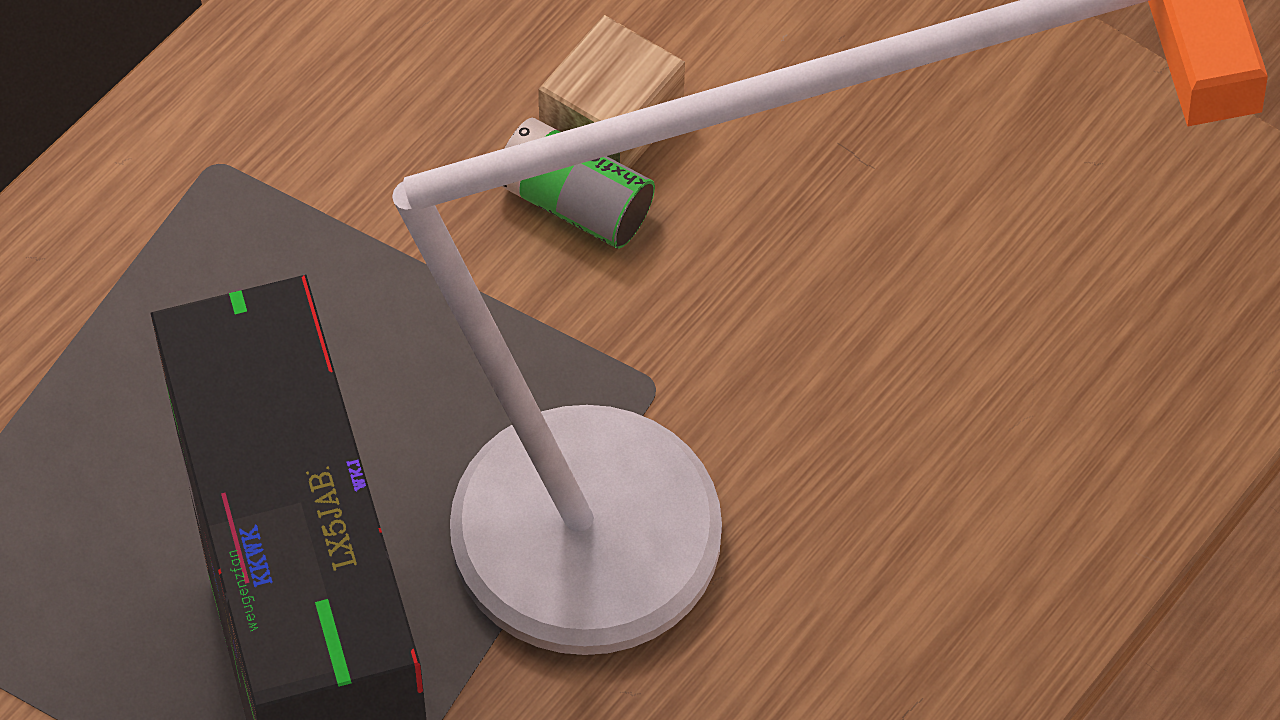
How far is the spot at pixel (x=689, y=455) from me, looking through this camera? No need to be exact. Roughly 4 ft
Along the viewing direction, how far away is the battery near (x=587, y=192)? No need to be exact. Roughly 5 ft
The box near (x=286, y=510) or the block near (x=610, y=81): which one is nearer the camera? The box
Is the spot at pixel (x=18, y=114) nearer the camera than the spot at pixel (x=487, y=529) is? Return a boolean. False
Give me the depth of the spot at pixel (x=1223, y=127). No need to be exact. Roughly 5 ft
